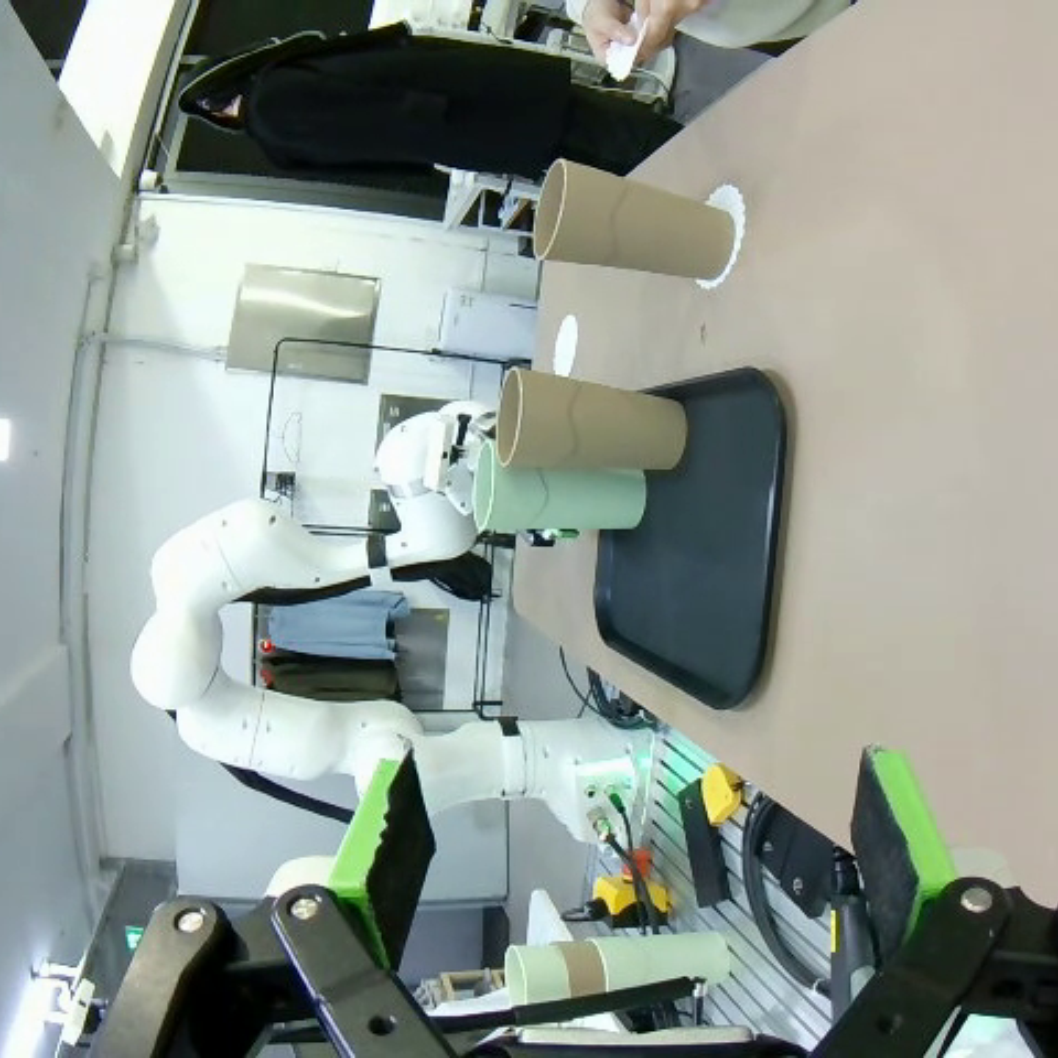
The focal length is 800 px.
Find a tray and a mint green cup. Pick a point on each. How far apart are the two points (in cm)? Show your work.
Tray: at (686, 578), depth ≈ 69.5 cm
Mint green cup: at (514, 501), depth ≈ 73.6 cm
Gap in the image plane ≈ 17.1 cm
Depth gap = 73.6 - 69.5 = 4.1 cm
Distance = √(gap in the image plane² + depth gap²) = √(17.1² + 4.1²) = 17.6 cm
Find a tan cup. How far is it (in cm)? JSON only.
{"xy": [598, 219], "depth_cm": 59.4}
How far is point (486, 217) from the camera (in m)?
3.628
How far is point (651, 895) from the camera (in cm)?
100.1
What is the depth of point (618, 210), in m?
0.598
